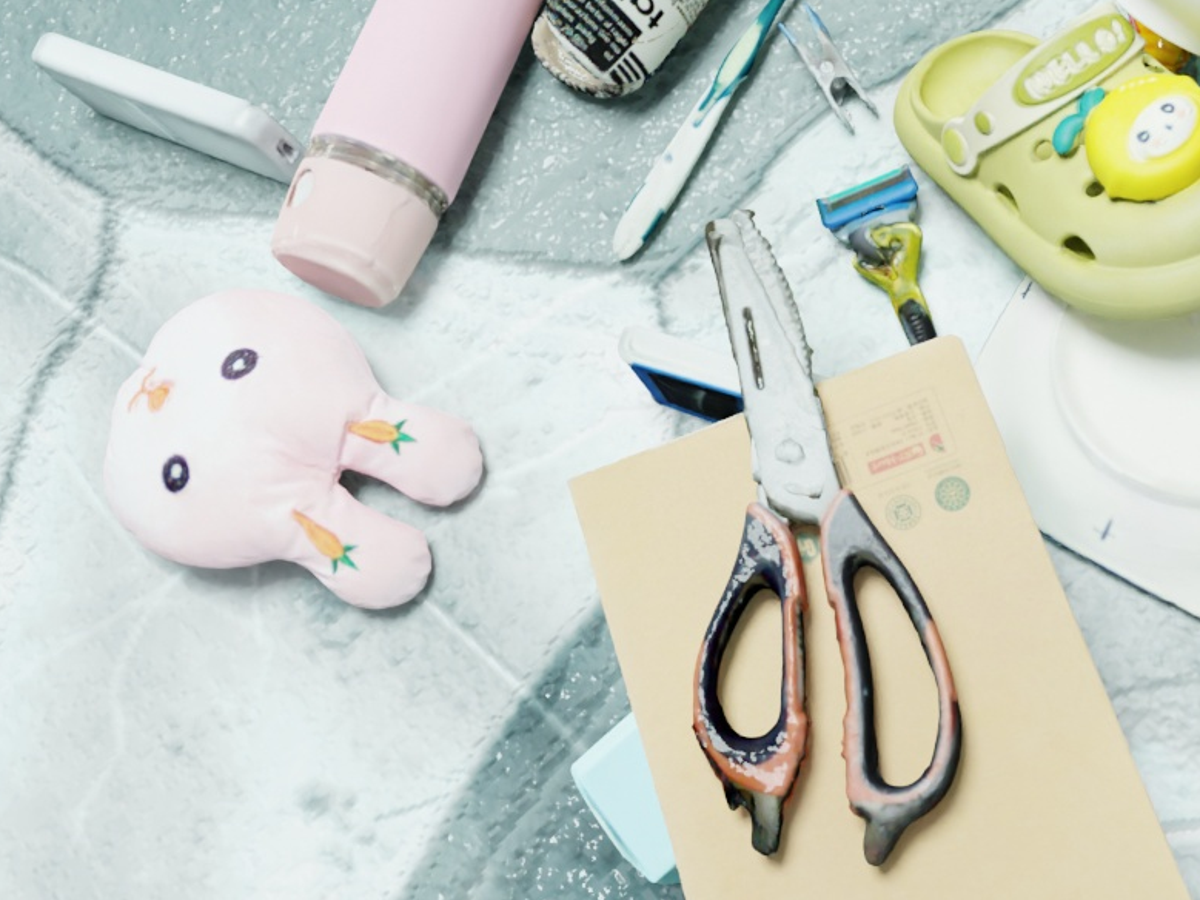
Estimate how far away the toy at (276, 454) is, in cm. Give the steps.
Endpoints: (114, 402), (434, 566)
True size: about 15.0 cm
Size in the image = sqrt((434 - 114)^2 + (566 - 402)^2) = 360 px
Focal length: about 1410 px
Depth = focal length * true size / size in the image = 1410 * 15.0 / 360 = 58.8 cm
